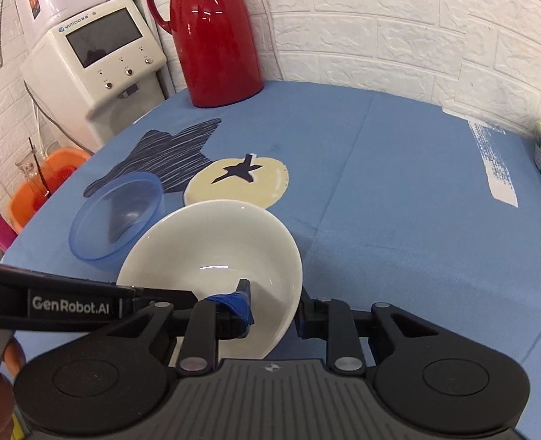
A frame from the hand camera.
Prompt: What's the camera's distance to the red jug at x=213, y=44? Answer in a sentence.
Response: I'd estimate 339 millimeters.

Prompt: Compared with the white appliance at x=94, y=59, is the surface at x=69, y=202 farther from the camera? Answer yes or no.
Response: No.

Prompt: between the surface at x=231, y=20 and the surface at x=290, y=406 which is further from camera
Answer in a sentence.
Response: The surface at x=231, y=20 is the farther one.

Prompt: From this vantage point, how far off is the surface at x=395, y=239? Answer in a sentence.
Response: It's roughly 191 millimeters from the lens.

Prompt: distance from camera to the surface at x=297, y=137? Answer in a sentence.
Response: It's roughly 303 millimeters from the lens.

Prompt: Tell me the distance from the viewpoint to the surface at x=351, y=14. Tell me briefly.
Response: Approximately 298 millimeters.

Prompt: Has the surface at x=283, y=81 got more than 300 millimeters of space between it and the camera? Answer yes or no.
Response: Yes.

